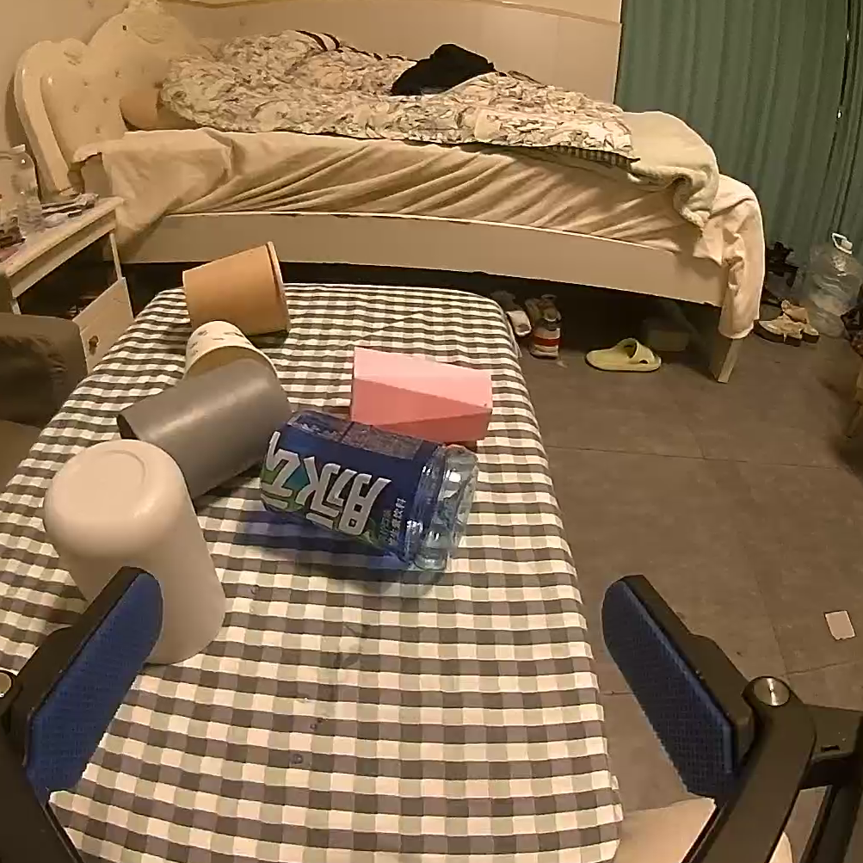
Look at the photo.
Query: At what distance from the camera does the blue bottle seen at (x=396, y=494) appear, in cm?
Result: The depth is 26.2 cm.
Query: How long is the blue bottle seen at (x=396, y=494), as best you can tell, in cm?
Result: Roughly 11.3 cm at its longest.
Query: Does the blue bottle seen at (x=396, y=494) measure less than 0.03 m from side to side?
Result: No.
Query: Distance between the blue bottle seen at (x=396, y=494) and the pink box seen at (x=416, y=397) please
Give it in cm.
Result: The distance is about 10.1 cm.
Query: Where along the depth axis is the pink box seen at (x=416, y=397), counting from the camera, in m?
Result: It's 0.348 m away.
